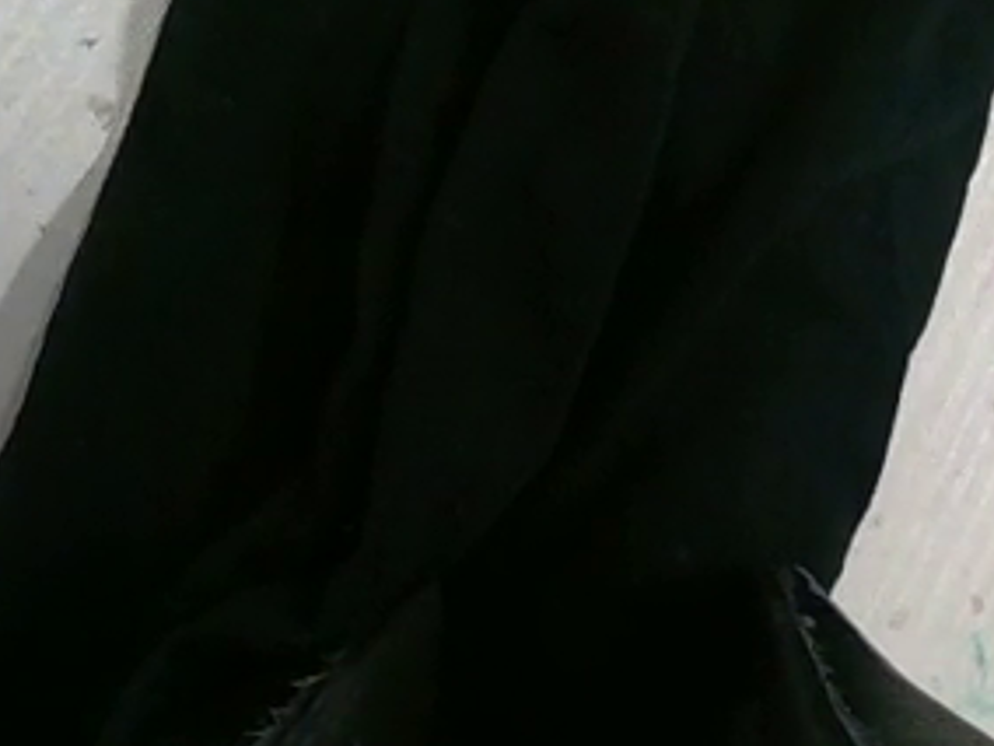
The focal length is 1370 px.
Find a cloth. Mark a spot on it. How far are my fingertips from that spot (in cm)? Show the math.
Where the fingertips would meet: at (594, 587), depth ≈ 14.8 cm
Cloth: at (502, 278), depth ≈ 14.1 cm
Ahead = object depth - fingertip depth = 14.1 - 14.8 = -0.7 cm
Right of the fingertips ≈ -0.9 cm
Down from the fingertips ≈ -3.3 cm
Straight-line distance = √(ahead² + right² + down²) = √((-0.7)² + (-0.9)² + (-3.3)²) = 3.5 cm
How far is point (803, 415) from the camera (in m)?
0.161
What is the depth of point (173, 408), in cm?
12.9
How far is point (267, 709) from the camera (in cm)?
10.2
